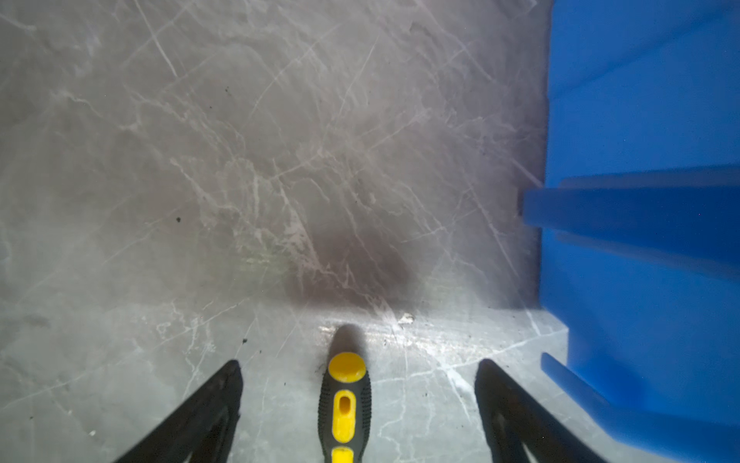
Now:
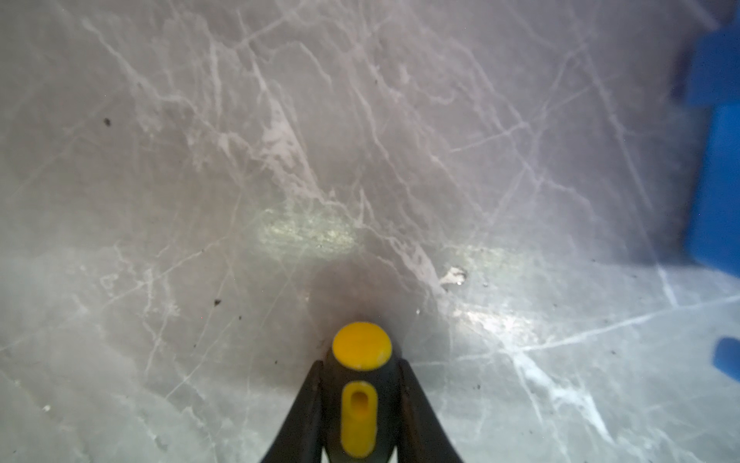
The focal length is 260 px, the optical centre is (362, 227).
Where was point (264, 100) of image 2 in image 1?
[286, 210]
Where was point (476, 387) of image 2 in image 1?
[424, 395]
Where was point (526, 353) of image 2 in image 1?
[455, 369]
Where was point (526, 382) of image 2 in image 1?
[456, 389]
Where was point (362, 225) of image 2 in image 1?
[347, 286]
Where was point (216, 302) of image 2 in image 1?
[244, 341]
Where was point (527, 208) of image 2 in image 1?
[448, 276]
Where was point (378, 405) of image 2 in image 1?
[357, 405]
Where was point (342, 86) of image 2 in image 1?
[335, 203]
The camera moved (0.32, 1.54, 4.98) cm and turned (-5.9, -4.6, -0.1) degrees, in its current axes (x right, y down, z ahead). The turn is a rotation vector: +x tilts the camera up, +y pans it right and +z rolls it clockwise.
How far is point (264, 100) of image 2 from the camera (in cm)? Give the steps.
In image 1: (286, 210)
Lens distortion: small, but non-square pixels can throw off triangulation
Estimated depth: about 8.0 cm
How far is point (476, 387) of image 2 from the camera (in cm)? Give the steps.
In image 1: (424, 395)
Lens distortion: small, but non-square pixels can throw off triangulation
Estimated depth: about 9.6 cm
